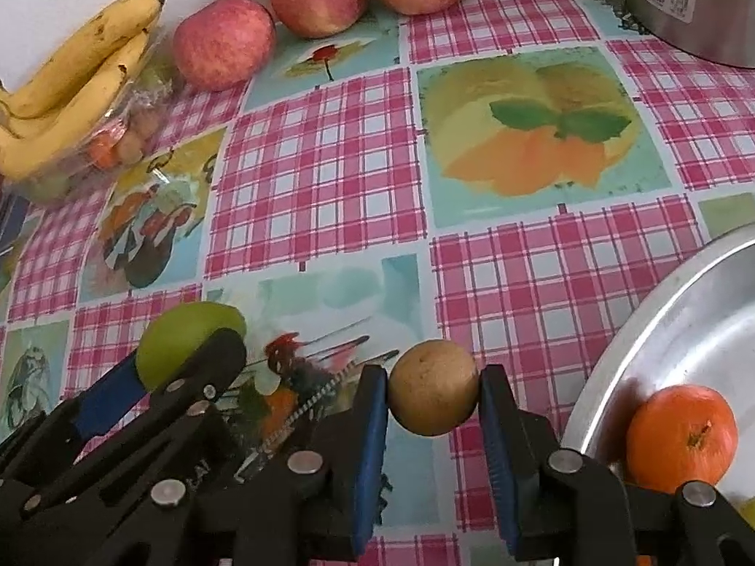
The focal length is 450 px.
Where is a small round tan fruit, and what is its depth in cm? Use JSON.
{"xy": [436, 376], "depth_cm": 11.3}
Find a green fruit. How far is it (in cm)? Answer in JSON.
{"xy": [184, 327], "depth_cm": 16.7}
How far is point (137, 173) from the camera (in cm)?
28.6
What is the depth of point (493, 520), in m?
0.144
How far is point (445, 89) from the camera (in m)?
0.243
